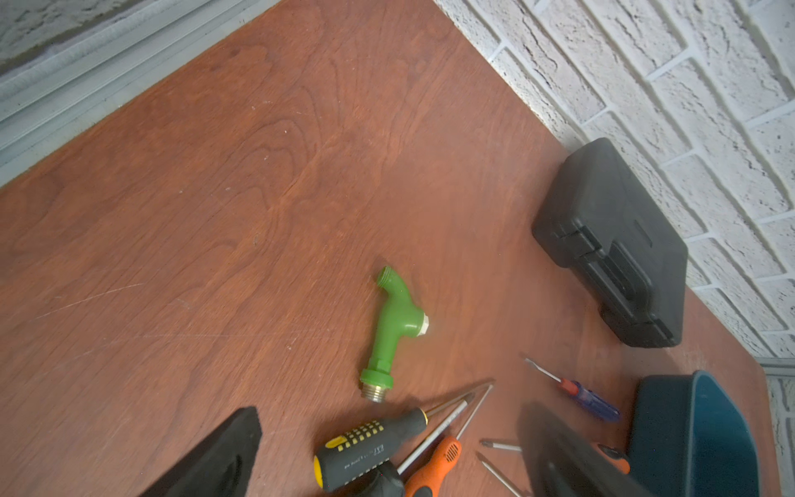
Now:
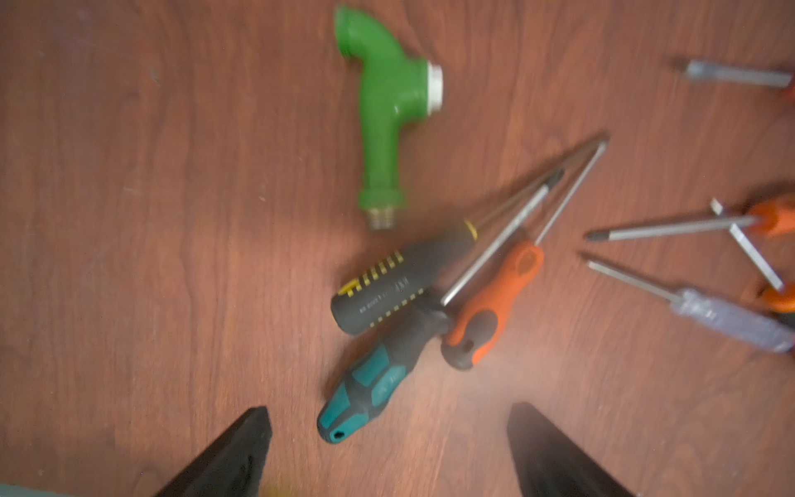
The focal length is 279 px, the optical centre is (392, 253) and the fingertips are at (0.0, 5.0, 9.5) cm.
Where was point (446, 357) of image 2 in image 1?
out of view
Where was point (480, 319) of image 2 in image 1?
[421, 494]
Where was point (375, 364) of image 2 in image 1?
out of view
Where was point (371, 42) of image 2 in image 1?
[398, 289]
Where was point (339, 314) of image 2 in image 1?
[328, 467]
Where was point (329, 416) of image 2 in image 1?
out of view
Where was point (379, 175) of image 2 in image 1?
[383, 364]
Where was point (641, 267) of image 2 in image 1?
[507, 473]
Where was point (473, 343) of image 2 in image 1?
out of view
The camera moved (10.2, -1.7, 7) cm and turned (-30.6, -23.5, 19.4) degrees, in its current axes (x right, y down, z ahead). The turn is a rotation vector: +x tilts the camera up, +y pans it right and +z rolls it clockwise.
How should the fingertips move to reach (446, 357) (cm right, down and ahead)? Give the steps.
In image 1: out of view, so can't triangulate
Depth ≈ 17.2 cm
Right of the camera ≈ 3.3 cm
Down from the camera ≈ 6.0 cm
From the fingertips = (right, down, depth) - fingertips = (3.3, 6.0, 17.2) - (0.0, 5.0, 9.5) = (3.3, 1.0, 7.7) cm
Is that point where the fingertips would close? no
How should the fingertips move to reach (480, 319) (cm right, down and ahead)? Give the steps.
In image 1: (421, 494)
Lens distortion: small
Without the rotation = (421, 494) rotated by (30.6, 23.5, -19.4) degrees = (578, 285)
Shift in x = 578 - 480 = 98 px
Pixels from centre = 578 - 392 = 186 px
Depth = (focal length · move right - pixels from centre · move ahead) / shift = (279 · 10.2 - 186 · 7) / 98 = (2845.8 - 1302) / 98 = 1543.8 / 98 = 15.8 cm
Right of the camera ≈ 5.0 cm
Down from the camera ≈ 3.5 cm
From the fingertips = (right, down, depth) - fingertips = (5.0, 3.5, 15.8) - (0.0, 5.0, 9.5) = (5.0, -1.5, 6.3) cm
Is that point where the fingertips would close? no
